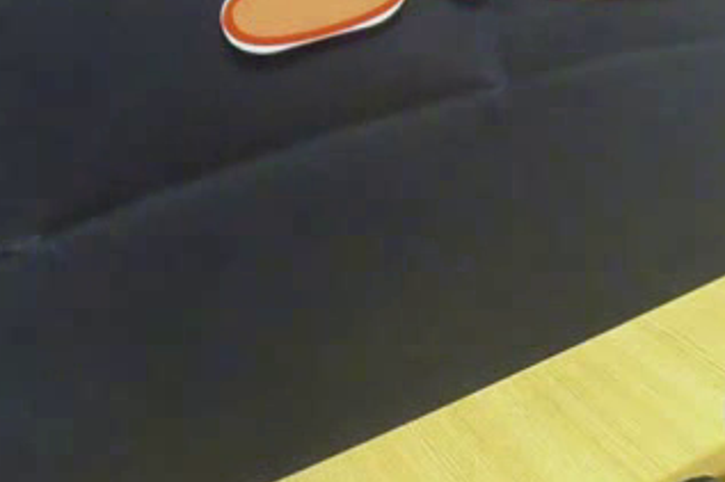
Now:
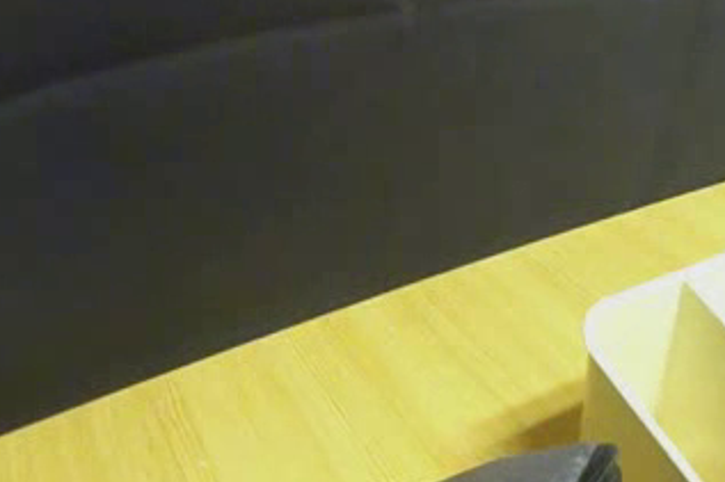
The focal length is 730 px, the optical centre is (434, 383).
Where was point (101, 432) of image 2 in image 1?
out of view
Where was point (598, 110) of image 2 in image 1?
[705, 166]
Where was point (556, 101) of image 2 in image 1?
[663, 161]
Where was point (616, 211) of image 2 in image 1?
out of view
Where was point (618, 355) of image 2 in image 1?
out of view
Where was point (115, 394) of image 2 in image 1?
out of view
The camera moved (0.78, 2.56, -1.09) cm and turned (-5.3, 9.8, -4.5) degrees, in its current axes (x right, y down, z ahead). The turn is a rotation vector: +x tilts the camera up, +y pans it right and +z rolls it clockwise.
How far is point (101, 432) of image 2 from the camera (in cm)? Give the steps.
Same point in image 1: out of view, so can't triangulate
Depth by eye ≈ 60.9 cm
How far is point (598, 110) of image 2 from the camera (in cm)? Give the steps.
Same point in image 1: (705, 166)
Lens distortion: too large to triangulate
Depth by eye ≈ 66.8 cm
